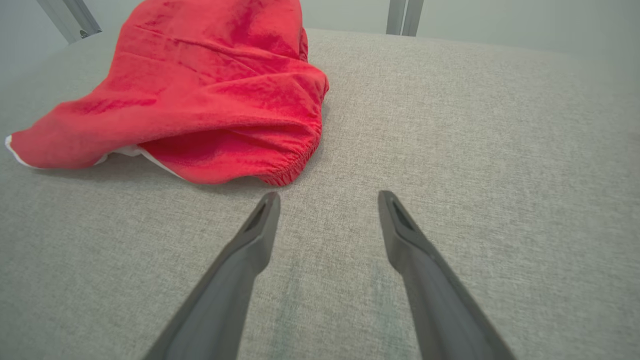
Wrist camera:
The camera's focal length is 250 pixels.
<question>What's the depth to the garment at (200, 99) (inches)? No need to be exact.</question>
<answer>about 6 in</answer>
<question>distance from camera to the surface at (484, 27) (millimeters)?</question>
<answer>about 549 mm</answer>
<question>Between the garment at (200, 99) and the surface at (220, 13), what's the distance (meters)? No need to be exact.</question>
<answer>about 0.07 m</answer>
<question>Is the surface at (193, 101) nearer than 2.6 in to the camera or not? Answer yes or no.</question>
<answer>no</answer>
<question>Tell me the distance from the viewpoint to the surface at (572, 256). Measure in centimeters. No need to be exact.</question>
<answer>about 14 cm</answer>
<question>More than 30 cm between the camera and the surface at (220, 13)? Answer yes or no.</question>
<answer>no</answer>
